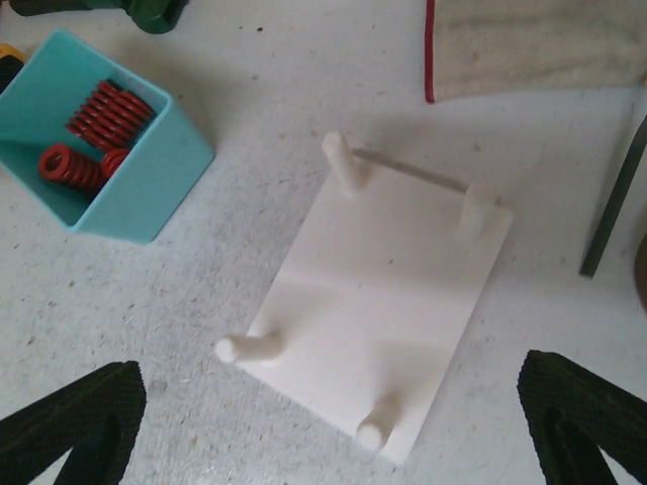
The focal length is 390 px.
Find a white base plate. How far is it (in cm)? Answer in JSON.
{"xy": [371, 300], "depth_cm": 24.1}
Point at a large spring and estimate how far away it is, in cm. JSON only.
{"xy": [64, 166], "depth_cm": 28.9}
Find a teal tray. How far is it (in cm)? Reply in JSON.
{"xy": [169, 157], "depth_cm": 27.8}
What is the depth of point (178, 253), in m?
0.30
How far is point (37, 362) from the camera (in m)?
0.31
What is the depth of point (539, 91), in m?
0.26
